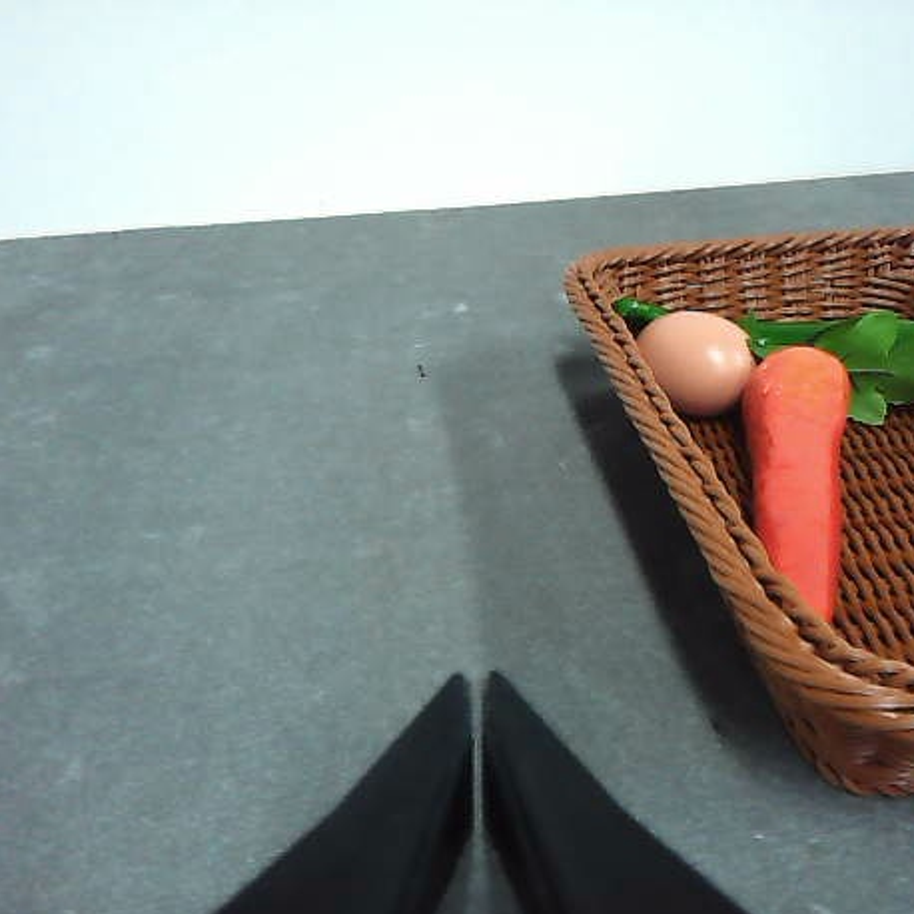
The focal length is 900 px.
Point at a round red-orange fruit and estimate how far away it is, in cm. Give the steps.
Location: (697, 360)
Edge pixels: (675, 312), (731, 408)
Apparent size = sqrt((731 - 675)**2 + (408 - 312)**2) = 111 px
Actual size ~ 5.0 cm
Distance = focal length * actual size / apparent size = 900 * 5.0 / 111 = 40.5 cm
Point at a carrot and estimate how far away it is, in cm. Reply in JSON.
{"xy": [797, 469], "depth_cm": 30.6}
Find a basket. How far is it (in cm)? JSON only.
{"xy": [703, 541], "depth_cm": 24.6}
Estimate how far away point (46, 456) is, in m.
0.413
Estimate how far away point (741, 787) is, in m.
0.250
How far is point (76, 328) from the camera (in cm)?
53.7
